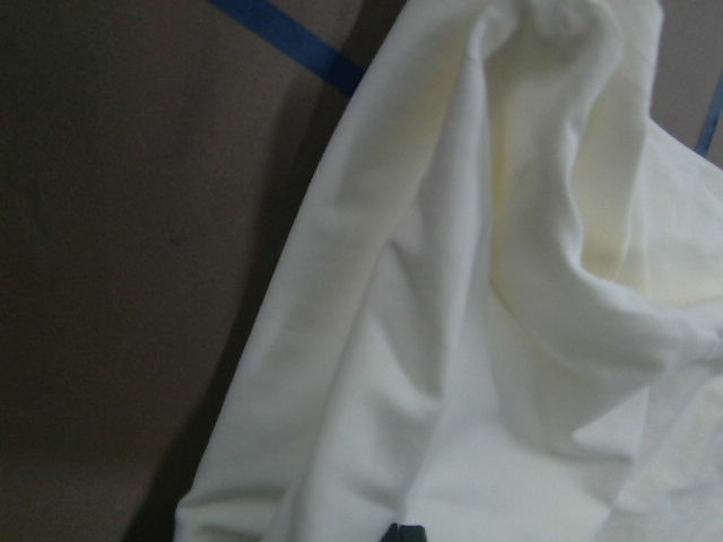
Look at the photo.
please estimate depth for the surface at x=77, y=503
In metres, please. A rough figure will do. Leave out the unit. 0.14
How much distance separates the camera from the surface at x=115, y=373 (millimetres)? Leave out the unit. 143
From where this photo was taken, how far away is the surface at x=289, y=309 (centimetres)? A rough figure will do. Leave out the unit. 16
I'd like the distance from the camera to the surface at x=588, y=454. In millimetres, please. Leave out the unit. 214
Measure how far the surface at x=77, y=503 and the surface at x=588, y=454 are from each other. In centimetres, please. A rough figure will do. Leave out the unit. 18
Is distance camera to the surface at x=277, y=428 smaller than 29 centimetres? yes
